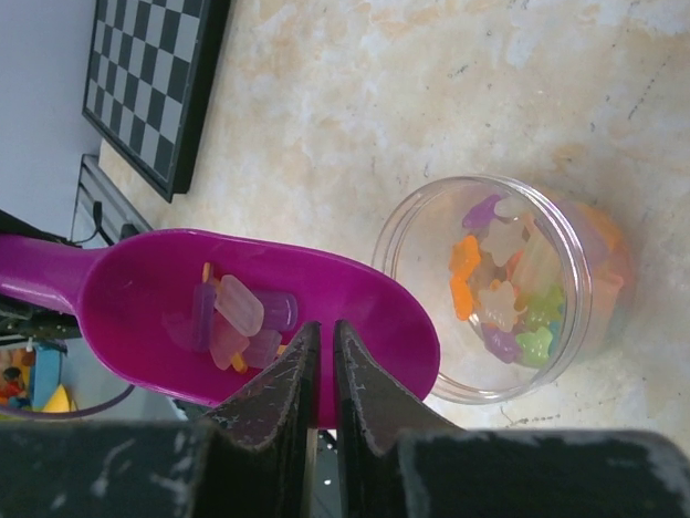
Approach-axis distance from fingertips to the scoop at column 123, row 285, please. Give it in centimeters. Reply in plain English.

Moving straight along its axis, the tool tip reaches the level of the scoop at column 123, row 285 after 2.2 cm.

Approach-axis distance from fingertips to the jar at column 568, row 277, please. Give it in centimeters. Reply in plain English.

Moving straight along its axis, the tool tip reaches the level of the jar at column 568, row 277 after 1.6 cm.

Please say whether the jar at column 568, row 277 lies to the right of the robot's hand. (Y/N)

Y

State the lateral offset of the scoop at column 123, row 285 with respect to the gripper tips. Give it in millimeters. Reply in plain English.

Measured left/right from the fingertips, the scoop at column 123, row 285 sits 72 mm to the left.

